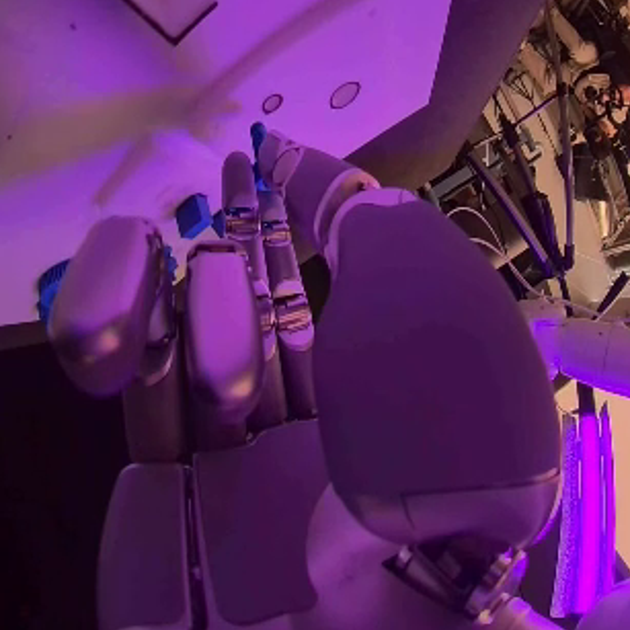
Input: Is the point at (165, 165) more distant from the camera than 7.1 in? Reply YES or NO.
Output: NO.
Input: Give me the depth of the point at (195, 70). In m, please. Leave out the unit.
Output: 0.093
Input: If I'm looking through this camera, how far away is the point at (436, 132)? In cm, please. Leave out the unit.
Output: 32.3
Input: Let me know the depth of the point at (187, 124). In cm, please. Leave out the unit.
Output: 11.7
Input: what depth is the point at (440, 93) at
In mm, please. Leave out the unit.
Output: 223
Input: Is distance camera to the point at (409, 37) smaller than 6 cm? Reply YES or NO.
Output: NO.
